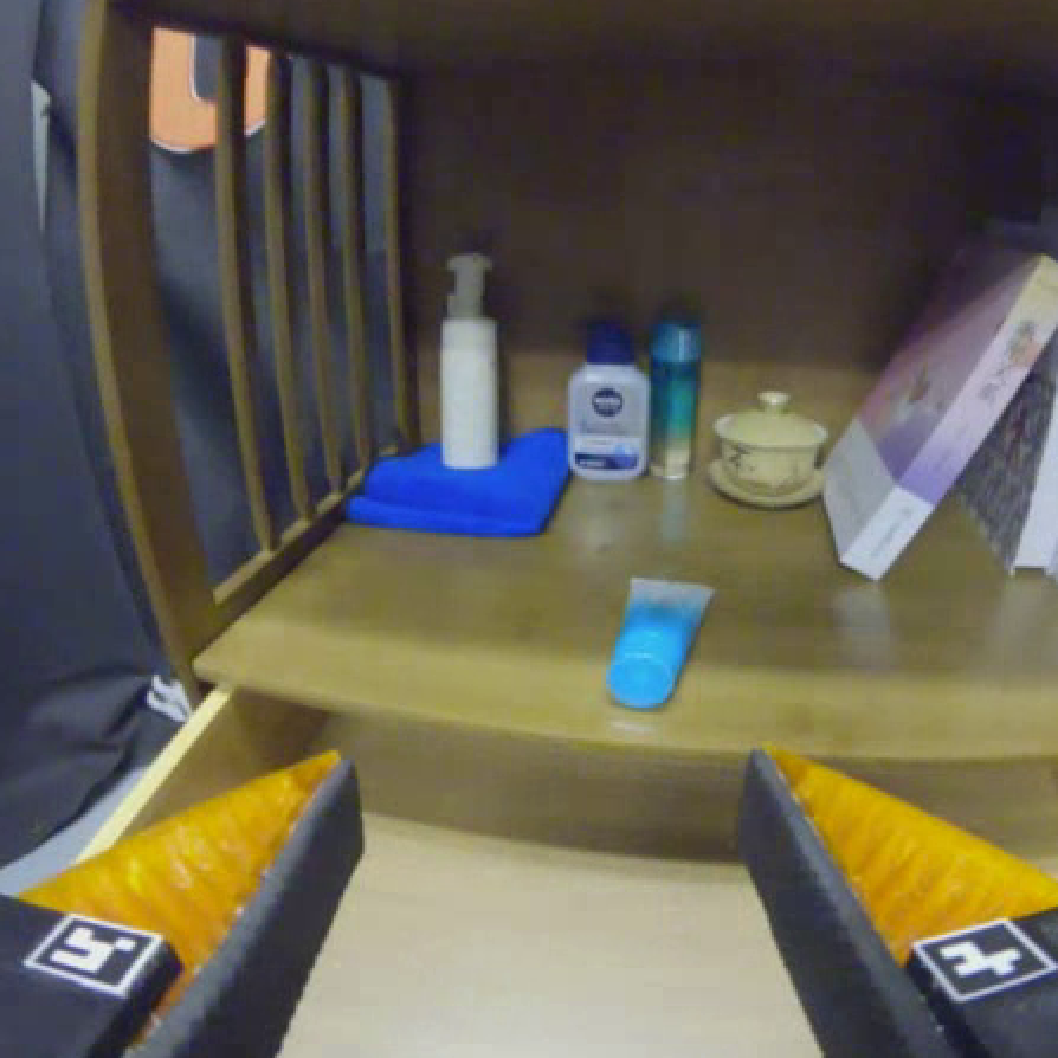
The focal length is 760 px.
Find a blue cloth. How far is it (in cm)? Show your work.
Position in the image: (417, 495)
Edges: (365, 482), (564, 482)
Apparent size = 564 - 365 = 199 px
Physical size ≈ 14.5 cm
Depth = focal length * physical size / apparent size = 760 * 14.5 / 199 = 55.4 cm
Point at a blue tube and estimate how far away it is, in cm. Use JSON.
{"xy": [671, 602], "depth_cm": 39.6}
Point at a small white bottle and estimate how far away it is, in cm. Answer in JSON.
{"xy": [469, 334], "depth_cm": 57.0}
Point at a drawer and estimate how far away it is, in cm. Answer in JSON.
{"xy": [543, 1016], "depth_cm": 26.2}
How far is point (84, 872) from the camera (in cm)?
8.1
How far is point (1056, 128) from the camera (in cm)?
44.4
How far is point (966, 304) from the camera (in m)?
0.437
